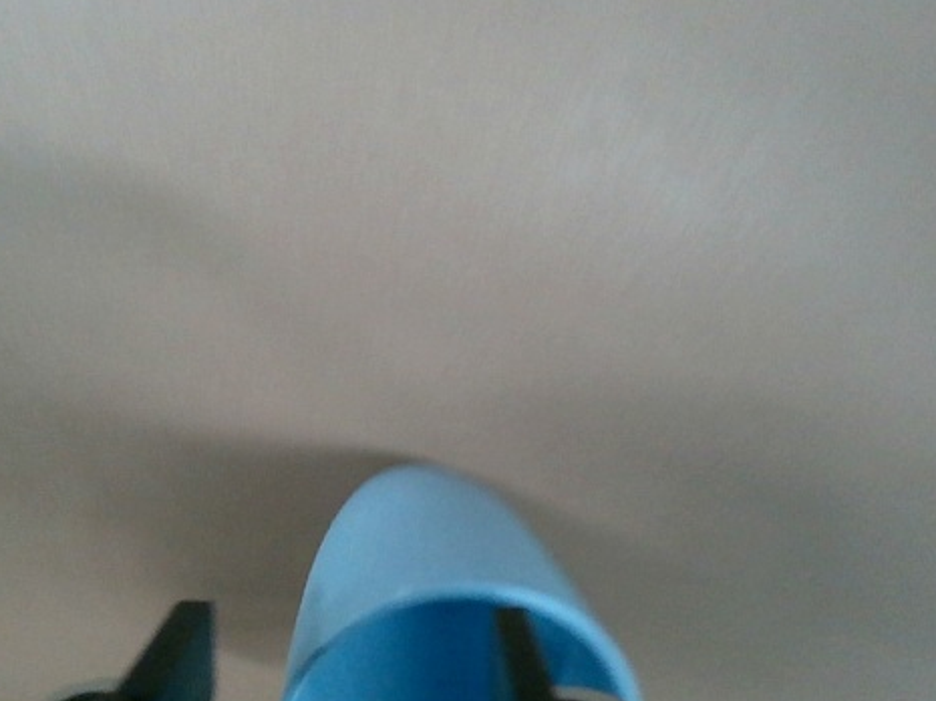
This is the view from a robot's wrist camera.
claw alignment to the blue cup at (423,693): Right: 0.018 meters; down: 0.039 meters.
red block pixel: Not visible.
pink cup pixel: Pink cup not found.
